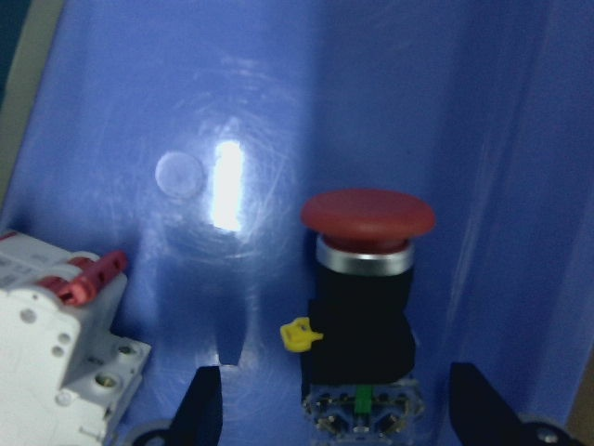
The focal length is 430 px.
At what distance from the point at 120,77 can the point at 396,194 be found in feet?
0.296

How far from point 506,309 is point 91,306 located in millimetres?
133

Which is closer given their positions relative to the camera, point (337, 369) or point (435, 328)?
point (337, 369)

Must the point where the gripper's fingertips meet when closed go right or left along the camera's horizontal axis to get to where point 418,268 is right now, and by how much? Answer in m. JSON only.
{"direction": "right", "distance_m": 0.028}

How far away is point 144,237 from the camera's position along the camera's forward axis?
0.461 feet

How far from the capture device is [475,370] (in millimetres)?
130

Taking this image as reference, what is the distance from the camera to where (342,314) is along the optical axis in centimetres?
12.1

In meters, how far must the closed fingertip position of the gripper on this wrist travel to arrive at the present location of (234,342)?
0.040

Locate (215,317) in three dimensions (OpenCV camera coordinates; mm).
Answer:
(-29, 33, 148)

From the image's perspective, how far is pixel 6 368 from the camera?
0.373 feet

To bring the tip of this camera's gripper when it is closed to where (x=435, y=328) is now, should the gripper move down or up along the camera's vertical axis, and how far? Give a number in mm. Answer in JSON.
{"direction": "up", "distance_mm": 21}

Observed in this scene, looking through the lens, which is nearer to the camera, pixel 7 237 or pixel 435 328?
pixel 7 237

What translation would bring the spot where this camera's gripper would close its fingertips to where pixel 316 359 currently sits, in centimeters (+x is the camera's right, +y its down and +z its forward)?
(-0.8, -1.9, -3.7)

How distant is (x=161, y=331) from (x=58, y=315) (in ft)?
0.144

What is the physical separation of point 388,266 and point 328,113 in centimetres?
5.0

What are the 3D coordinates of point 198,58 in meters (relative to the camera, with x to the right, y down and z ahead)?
(-0.031, -0.049, 0.127)

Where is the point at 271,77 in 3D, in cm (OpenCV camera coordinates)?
(-0.9, -4.3, 12.9)

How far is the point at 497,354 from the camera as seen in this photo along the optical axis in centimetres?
15.3

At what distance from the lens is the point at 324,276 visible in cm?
12.4

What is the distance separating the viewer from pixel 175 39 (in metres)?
0.126

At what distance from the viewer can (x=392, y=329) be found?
0.402ft

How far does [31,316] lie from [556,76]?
162 mm

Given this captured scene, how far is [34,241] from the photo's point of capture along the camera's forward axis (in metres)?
0.133
